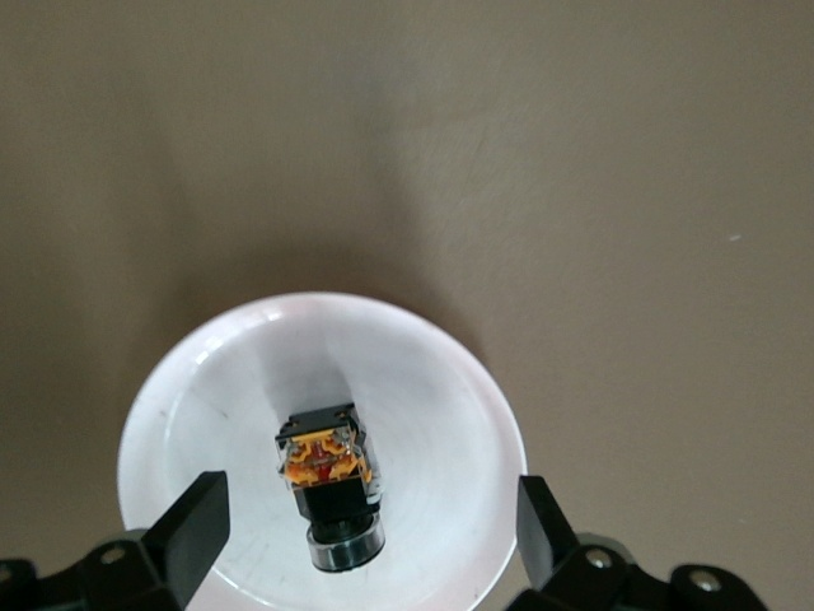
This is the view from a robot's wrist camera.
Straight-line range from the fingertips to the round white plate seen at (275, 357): 3.3 inches.
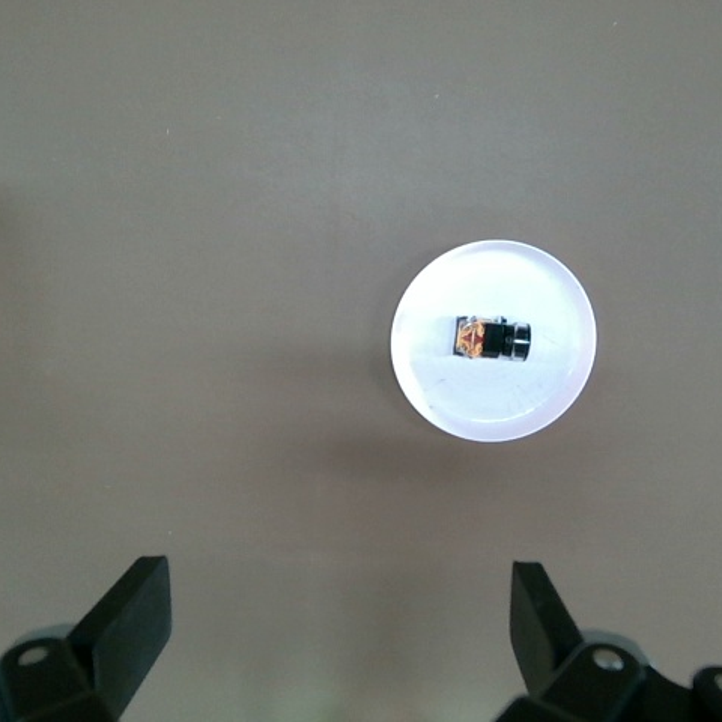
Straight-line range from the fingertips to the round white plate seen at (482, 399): 15.7 inches.
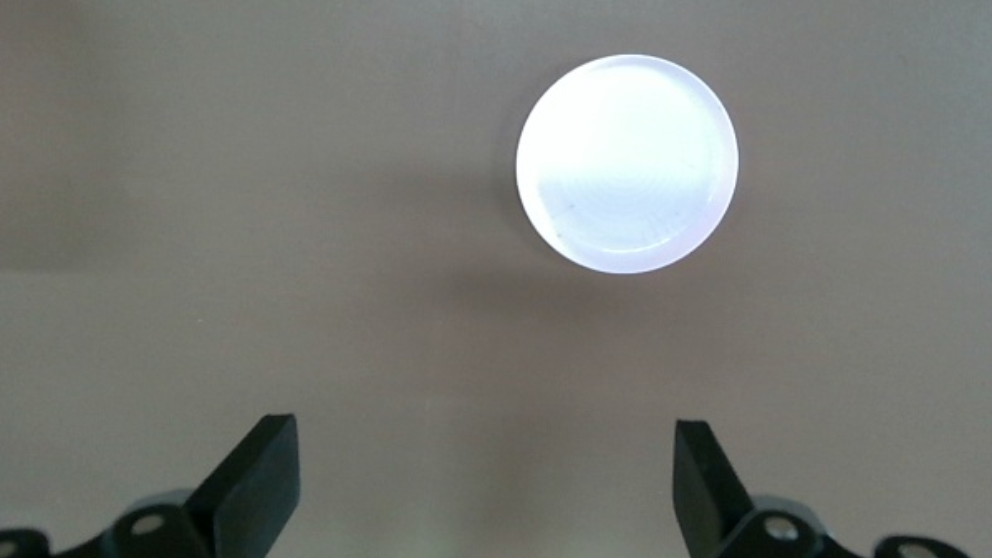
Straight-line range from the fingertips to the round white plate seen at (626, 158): 15.8 inches.
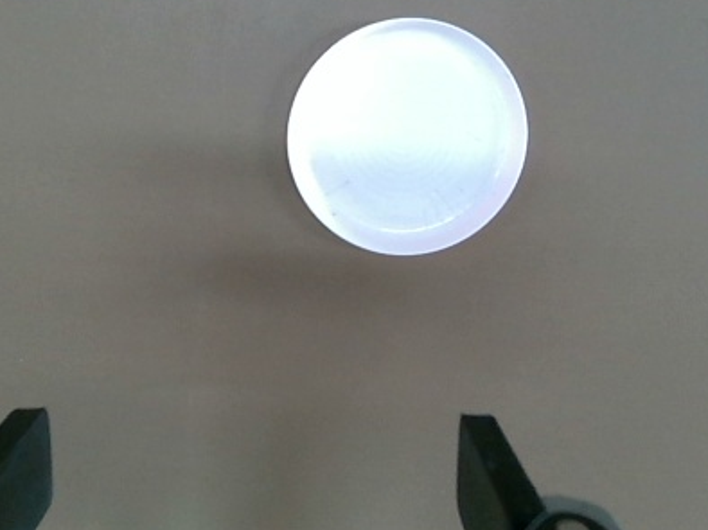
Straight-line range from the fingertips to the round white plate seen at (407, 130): 15.8 inches.
